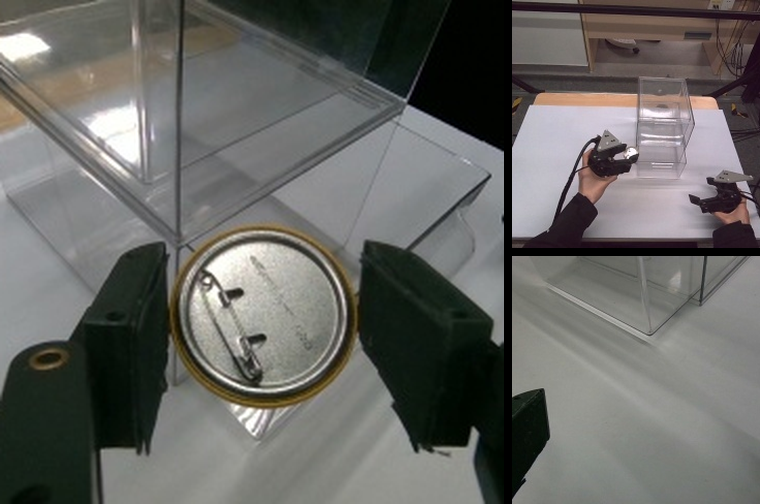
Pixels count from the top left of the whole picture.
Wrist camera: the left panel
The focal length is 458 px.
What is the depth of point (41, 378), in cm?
6.3
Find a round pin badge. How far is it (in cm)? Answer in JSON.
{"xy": [265, 314], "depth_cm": 9.1}
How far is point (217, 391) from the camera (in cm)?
8.5
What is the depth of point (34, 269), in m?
0.285
